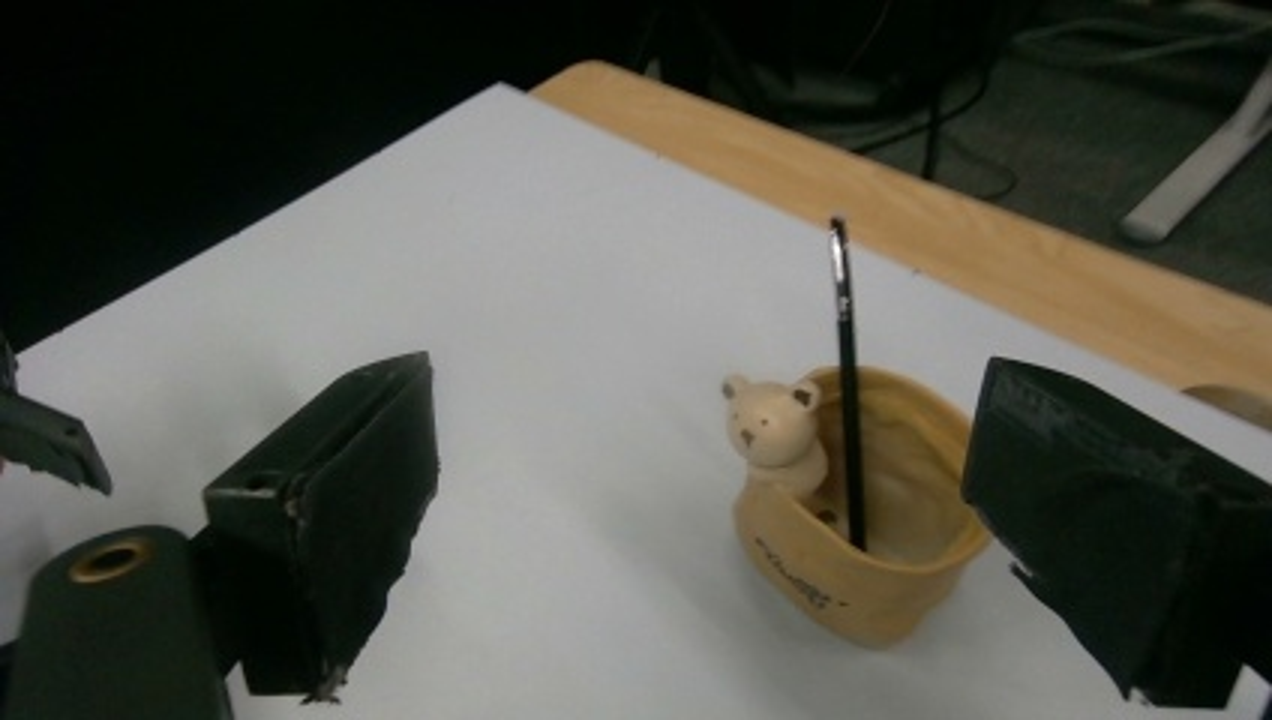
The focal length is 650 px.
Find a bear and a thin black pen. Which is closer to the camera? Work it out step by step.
Bear: pixel (775, 442), depth: about 19.0 cm
Thin black pen: pixel (850, 403), depth: about 21.1 cm
Comparison: 19.0 < 21.1
Closer: bear
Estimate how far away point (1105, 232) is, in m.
1.202
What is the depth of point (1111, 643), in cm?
6.9
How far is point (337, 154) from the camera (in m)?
1.077
